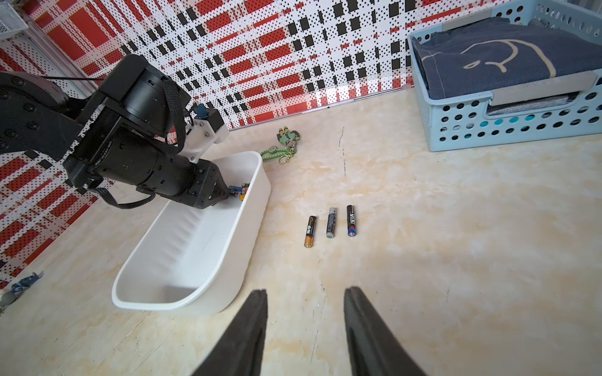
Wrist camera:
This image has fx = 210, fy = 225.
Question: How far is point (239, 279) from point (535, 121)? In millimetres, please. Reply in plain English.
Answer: The estimated distance from point (535, 121) to point (239, 279) is 405 mm.

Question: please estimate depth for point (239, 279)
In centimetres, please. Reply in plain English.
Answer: Point (239, 279) appears at a camera distance of 26.6 cm.

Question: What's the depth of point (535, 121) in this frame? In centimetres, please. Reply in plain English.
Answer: Along the camera's viewing axis, point (535, 121) is 25.3 cm out.

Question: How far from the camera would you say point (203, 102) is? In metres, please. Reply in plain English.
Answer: The depth of point (203, 102) is 0.686 m.

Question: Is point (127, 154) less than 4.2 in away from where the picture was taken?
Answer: No.

